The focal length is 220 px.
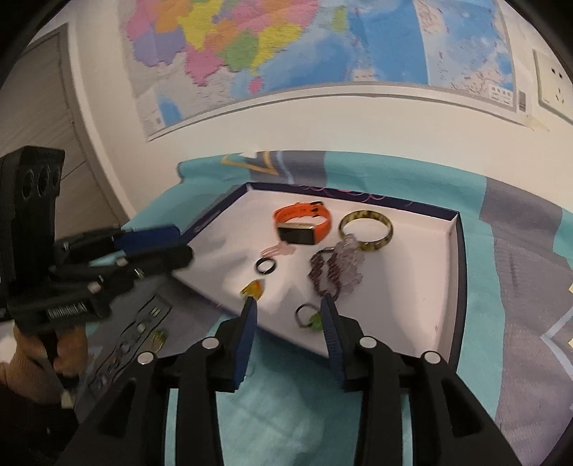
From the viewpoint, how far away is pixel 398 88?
20.8 cm

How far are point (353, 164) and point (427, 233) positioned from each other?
0.155 m

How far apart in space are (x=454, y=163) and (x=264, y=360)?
1.103ft

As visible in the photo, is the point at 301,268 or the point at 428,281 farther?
the point at 301,268

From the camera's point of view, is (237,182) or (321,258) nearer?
(321,258)

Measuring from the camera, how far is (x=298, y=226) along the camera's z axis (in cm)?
22.6

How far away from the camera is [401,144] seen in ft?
0.855

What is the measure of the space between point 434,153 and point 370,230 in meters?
0.162

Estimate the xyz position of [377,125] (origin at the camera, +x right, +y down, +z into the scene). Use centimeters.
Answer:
(12.9, -17.6, 26.2)

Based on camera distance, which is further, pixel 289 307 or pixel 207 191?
pixel 207 191

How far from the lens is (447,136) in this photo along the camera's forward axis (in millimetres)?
211

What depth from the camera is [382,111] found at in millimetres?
243

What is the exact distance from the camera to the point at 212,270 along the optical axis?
0.783 feet

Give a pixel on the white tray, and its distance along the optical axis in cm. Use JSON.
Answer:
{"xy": [412, 305], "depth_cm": 15.8}

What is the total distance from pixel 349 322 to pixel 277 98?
358mm

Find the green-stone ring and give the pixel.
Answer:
(309, 319)

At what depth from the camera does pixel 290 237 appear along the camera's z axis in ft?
0.774

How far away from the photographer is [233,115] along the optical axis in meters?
0.373

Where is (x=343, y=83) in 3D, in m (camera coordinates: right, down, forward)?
(0.080, -0.234, 0.242)
